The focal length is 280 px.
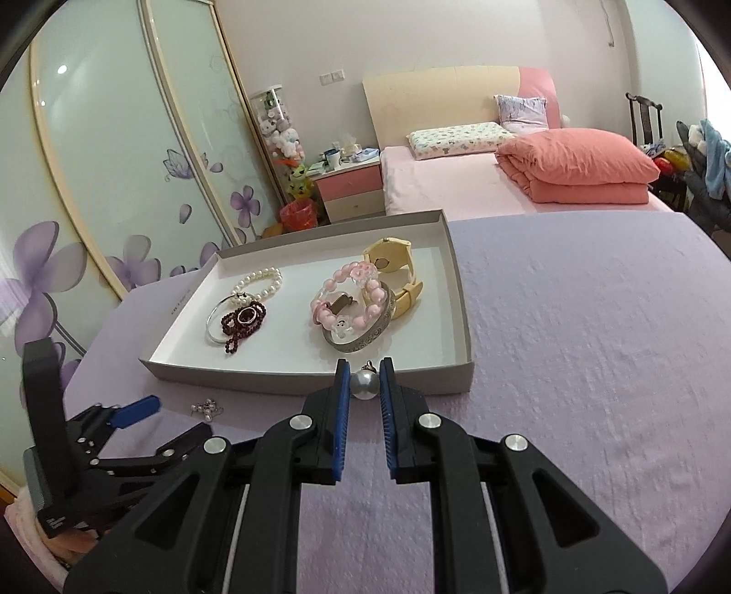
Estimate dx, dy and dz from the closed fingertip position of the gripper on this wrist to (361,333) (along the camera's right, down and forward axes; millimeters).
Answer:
(-4, -10, 75)

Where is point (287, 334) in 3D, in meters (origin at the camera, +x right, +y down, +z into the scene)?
(-0.072, 0.035, 0.254)

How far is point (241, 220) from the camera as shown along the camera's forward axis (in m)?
1.591

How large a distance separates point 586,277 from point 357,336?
223 mm

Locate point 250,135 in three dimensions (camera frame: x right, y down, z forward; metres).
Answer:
(-0.858, -1.205, 1.738)

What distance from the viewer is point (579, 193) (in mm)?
793

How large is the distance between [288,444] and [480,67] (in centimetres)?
226.1

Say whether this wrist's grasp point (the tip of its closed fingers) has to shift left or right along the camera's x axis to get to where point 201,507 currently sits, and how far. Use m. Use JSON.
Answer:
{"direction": "left", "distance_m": 0.038}

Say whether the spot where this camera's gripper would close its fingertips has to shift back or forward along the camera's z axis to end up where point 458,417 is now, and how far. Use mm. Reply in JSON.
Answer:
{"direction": "forward", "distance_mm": 30}

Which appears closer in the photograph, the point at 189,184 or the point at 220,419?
the point at 220,419

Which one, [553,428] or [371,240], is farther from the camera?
[371,240]

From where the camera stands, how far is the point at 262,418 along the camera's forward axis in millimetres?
191

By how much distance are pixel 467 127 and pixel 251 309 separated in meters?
1.912

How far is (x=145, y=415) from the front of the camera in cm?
18.4

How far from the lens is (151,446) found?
181 millimetres

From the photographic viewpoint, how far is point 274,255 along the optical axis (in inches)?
14.10

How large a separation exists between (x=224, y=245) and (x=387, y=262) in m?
1.439

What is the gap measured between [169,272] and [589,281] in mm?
1344

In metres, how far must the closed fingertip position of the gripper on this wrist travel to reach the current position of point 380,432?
0.062

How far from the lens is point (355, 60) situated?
1465 millimetres

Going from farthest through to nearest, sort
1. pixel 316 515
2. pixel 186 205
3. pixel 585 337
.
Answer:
pixel 186 205 > pixel 585 337 > pixel 316 515

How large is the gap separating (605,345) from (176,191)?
1.529 meters

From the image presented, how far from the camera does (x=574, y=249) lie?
242mm

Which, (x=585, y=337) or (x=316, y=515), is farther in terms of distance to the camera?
(x=585, y=337)

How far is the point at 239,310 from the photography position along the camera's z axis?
0.931 ft

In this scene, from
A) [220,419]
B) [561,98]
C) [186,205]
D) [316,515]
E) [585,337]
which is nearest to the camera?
[316,515]

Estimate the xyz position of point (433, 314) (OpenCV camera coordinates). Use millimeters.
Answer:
(56, 15, 227)
